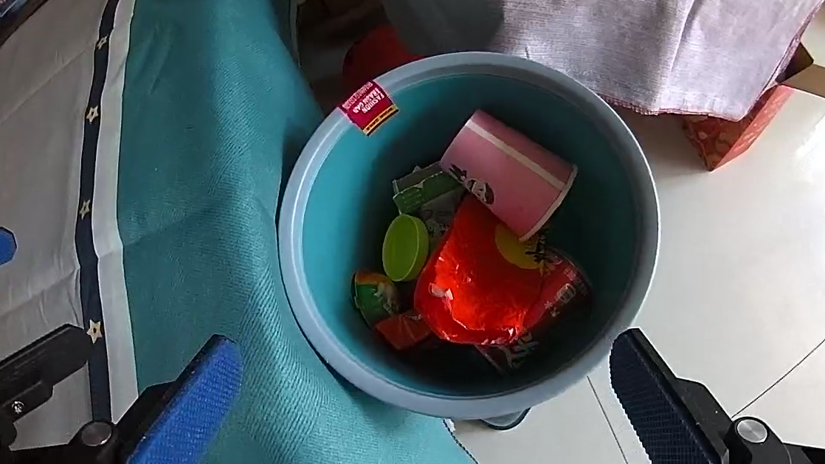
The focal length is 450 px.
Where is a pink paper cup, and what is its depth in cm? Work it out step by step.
Pixel: (508, 170)
Endpoints: (458, 133), (556, 209)
Size in pixels = √((556 − 458)² + (209 − 133)²) = 124 px
Real size ≈ 8.5 cm
Distance from the camera = focal length × real size ÷ size in pixels = 450 × 8.5 ÷ 124 = 30.8 cm
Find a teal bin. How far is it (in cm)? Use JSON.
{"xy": [336, 206], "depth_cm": 33.6}
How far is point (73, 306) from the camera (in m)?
0.23
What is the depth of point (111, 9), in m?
0.34
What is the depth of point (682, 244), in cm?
63.6
